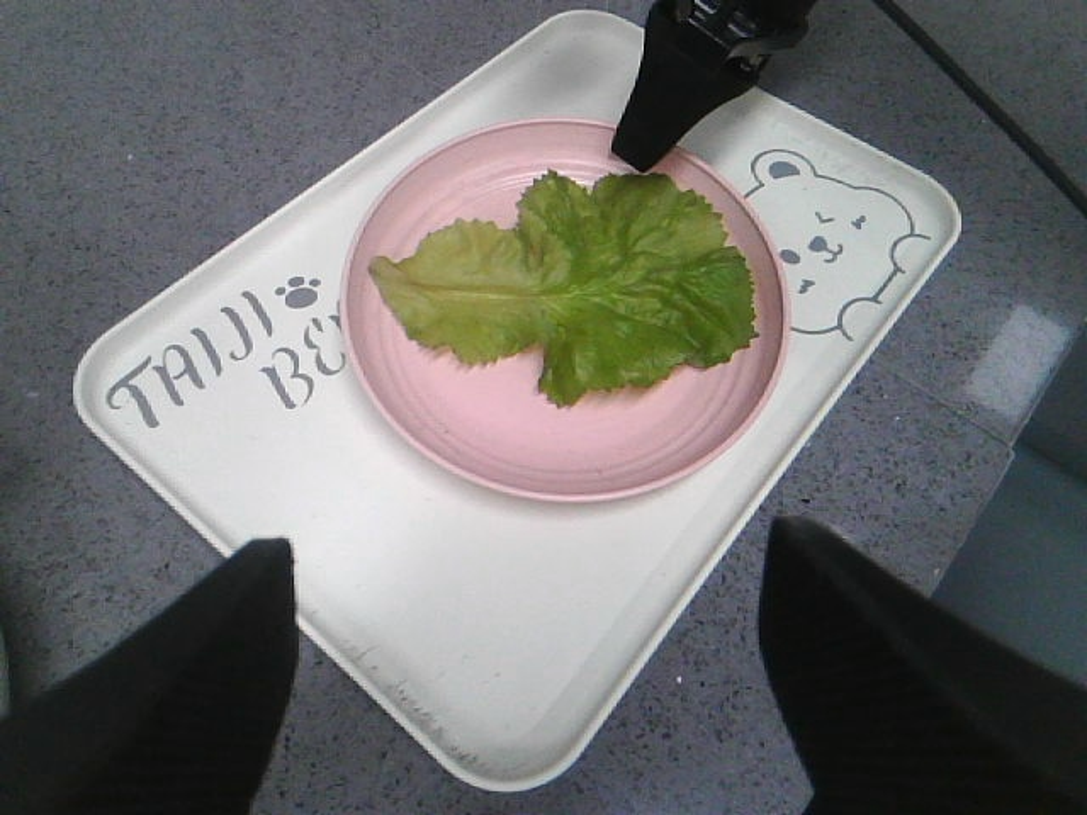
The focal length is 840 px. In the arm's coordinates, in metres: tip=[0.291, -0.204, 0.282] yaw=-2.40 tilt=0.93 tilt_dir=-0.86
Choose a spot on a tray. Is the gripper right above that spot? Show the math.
Tray: pixel (493, 615)
Where the gripper would land: (484, 766)
Gap right in the picture ≈ 0.002 m
Gap up in the picture ≈ 0.052 m
Picture right, in the arm's axes = (cos(yaw), sin(yaw)) = (cos(-2.40), sin(-2.40)) = (-0.737, -0.675)
Picture up, in the arm's axes = (-sin(yaw), cos(yaw)) = (0.675, -0.737)
Move = gap right * picture right + gap up * picture up = 0.002 * (-0.737, -0.675) + 0.052 * (0.675, -0.737) = (0.034, -0.040) m
New position = tip + move = (0.291, -0.204) + (0.034, -0.040) = (0.325, -0.244) m
Length of the move = sqrt(0.034^2 + (-0.040)^2) = 0.052 m
Lined up (within 0.02 m)? 0.052 >= 0.02, so no
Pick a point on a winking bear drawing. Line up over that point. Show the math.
Winking bear drawing: pixel (839, 233)
Where the gripper would land: (484, 766)
Gap right in the picture ≈ 0.179 m
Gap up in the picture ≈ 0.254 m
Picture right, in the arm's axes = (cos(yaw), sin(yaw)) = (cos(-2.40), sin(-2.40)) = (-0.737, -0.675)
Picture up, in the arm's axes = (-sin(yaw), cos(yaw)) = (0.675, -0.737)
Move = gap right * picture right + gap up * picture up = 0.179 * (-0.737, -0.675) + 0.254 * (0.675, -0.737) = (0.040, -0.308) m
New position = tip + move = (0.291, -0.204) + (0.040, -0.308) = (0.331, -0.512) m
Length of the move = sqrt(0.040^2 + (-0.308)^2) = 0.311 m
Already lined up (within 0.02 m)? 0.311 >= 0.02, so no
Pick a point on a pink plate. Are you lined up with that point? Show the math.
Pink plate: pixel (481, 420)
Where the gripper would land: (484, 766)
Gap right in the picture ≈ -0.005 m
Gap up in the picture ≈ 0.140 m
Picture right, in the arm's axes = (cos(yaw), sin(yaw)) = (cos(-2.40), sin(-2.40)) = (-0.737, -0.675)
Picture up, in the arm's axes = (-sin(yaw), cos(yaw)) = (0.675, -0.737)
Move = gap right * picture right + gap up * picture up = -0.005 * (-0.737, -0.675) + 0.140 * (0.675, -0.737) = (0.098, -0.100) m
New position = tip + move = (0.291, -0.204) + (0.098, -0.100) = (0.389, -0.304) m
Length of the move = sqrt(0.098^2 + (-0.100)^2) = 0.140 m
Lined up (within 0.02 m)? 0.140 >= 0.02, so no
